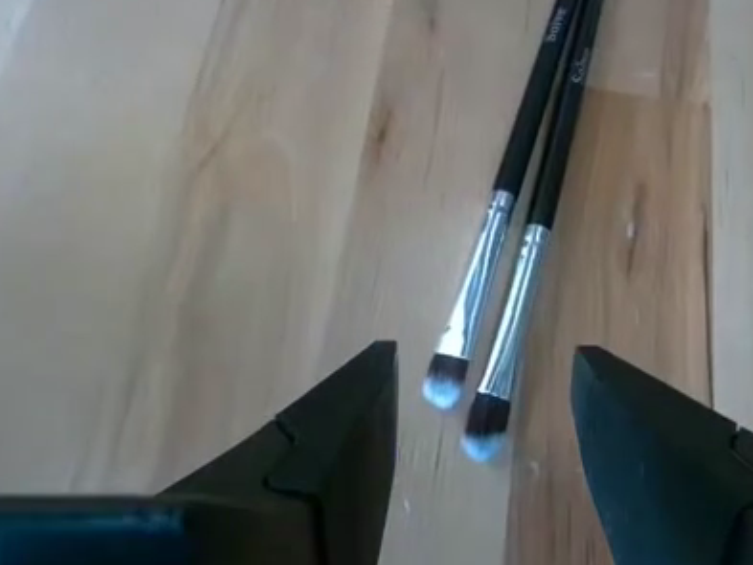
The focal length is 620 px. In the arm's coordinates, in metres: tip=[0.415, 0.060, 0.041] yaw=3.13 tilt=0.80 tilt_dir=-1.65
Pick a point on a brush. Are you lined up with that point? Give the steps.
Brush: at (495, 393)
Going straight down, the gripper lands at: (474, 411)
Offset right in the picture ≈ 0.004 m
Offset up in the picture ≈ 0.004 m
Picture right, in the arm's axes = (cos(yaw), sin(yaw)) = (cos(3.13), sin(3.13)) = (-1.000, 0.012)
Picture up, in the arm's axes = (-sin(yaw), cos(yaw)) = (-0.012, -1.000)
Move = offset right × picture right + offset up × picture up = 0.004 × (-1.000, 0.012) + 0.004 × (-0.012, -1.000) = (-0.004, -0.004) m
New position = tip + move = (0.415, 0.060) + (-0.004, -0.004) = (0.411, 0.056) m
Distance to move = √((-0.004)² + (-0.004)²) = 0.006 m
Lined up (within 0.02 m)? 0.006 < 0.02, so yes
